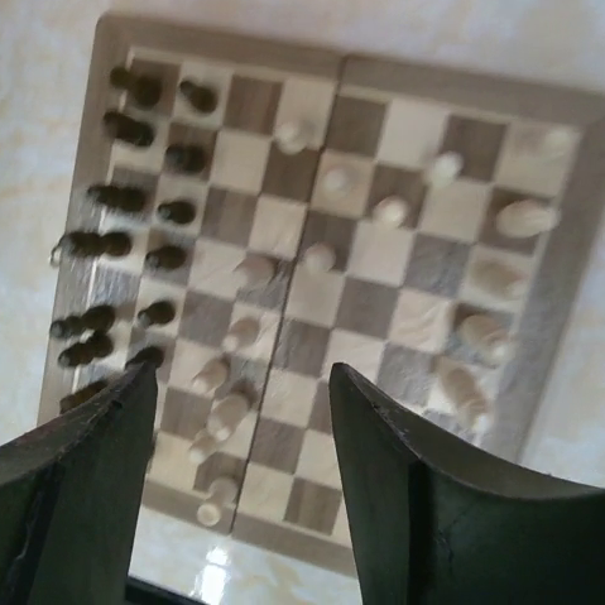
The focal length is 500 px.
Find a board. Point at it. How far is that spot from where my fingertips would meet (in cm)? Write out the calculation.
Where the fingertips would meet: at (243, 373), depth ≈ 14.9 cm
Board: at (219, 34), depth ≈ 26.6 cm
Ahead = object depth - fingertip depth = 26.6 - 14.9 = 11.7 cm
Right of the fingertips ≈ -1.6 cm
Down from the fingertips ≈ -16.7 cm
Distance = √(ahead² + right² + down²) = √(11.7² + (-1.6)² + (-16.7)²) = 20.5 cm
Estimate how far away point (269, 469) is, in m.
0.295
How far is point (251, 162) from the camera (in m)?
0.272
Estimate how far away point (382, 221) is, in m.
0.241
